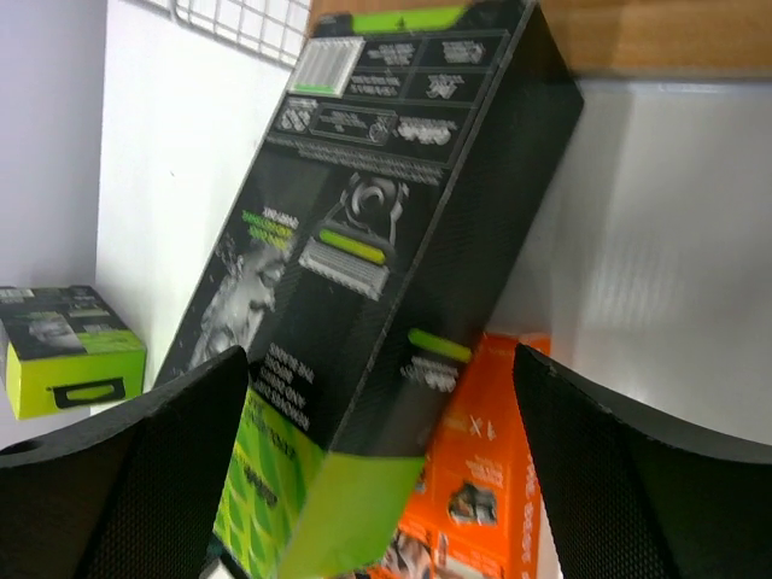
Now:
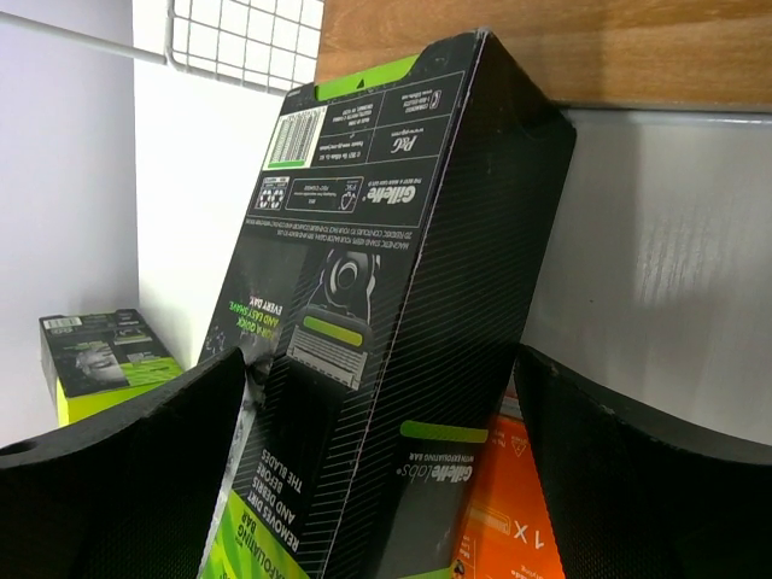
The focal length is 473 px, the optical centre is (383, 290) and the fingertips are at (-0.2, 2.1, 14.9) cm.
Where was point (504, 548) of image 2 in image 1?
[462, 442]
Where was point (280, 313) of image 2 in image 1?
[294, 225]
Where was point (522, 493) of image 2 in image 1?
[485, 395]
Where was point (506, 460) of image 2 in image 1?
[477, 368]
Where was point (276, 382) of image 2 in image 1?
[287, 288]
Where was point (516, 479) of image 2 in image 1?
[483, 384]
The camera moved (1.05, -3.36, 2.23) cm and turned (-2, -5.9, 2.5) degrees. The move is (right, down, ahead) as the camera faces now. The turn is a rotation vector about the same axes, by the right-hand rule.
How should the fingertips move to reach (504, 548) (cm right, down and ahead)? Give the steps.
In image 1: (462, 442)
Lens distortion: small
Without the rotation = (462, 442) rotated by (2, 5.9, -2.5) degrees = (518, 423)
Shift in y = 423 - 548 = -125 px
Pixels from centre = 423 - 290 = 133 px
Depth = (focal length * move down - pixels from centre * move ahead) / shift = (473 * (-3.36) - 133 * 2.23) / (-125) = (-1589.28 - 296.59) / (-125) = -1885.87 / (-125) = 15.1 cm
Right of the camera = (x - centre x) * depth / focal length = (504 - 383) * 15.1 / 473 = 3.9 cm
Down from the camera = (y - centre y) * depth / focal length = (548 - 290) * 15.1 / 473 = 8.2 cm
Offset = (right, down, depth) - fingertips = (3.9, 8.2, 15.1) - (-0.2, 2.1, 14.9) = (4.1, 6.1, 0.2) cm
If I closed now, would that point be between the fingertips? no
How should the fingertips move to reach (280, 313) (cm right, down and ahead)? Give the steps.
In image 1: (294, 225)
Lens distortion: small
Without the rotation = (294, 225) rotated by (2, 5.9, -2.5) degrees = (340, 212)
Shift in y = 212 - 313 = -101 px
Pixels from centre = 212 - 290 = -78 px
Depth = (focal length * move down - pixels from centre * move ahead) / shift = (473 * (-3.36) - (-78) * 2.23) / (-101) = (-1589.28 - (-173.94)) / (-101) = -1415.34 / (-101) = 14.0 cm
Right of the camera = (x - centre x) * depth / focal length = (280 - 383) * 14.0 / 473 = -3.0 cm
Down from the camera = (y - centre y) * depth / focal length = (313 - 290) * 14.0 / 473 = 0.7 cm
Offset = (right, down, depth) - fingertips = (-3.0, 0.7, 14.0) - (-0.2, 2.1, 14.9) = (-2.8, -1.4, -0.9) cm
If I closed now, would that point be between the fingertips? maybe
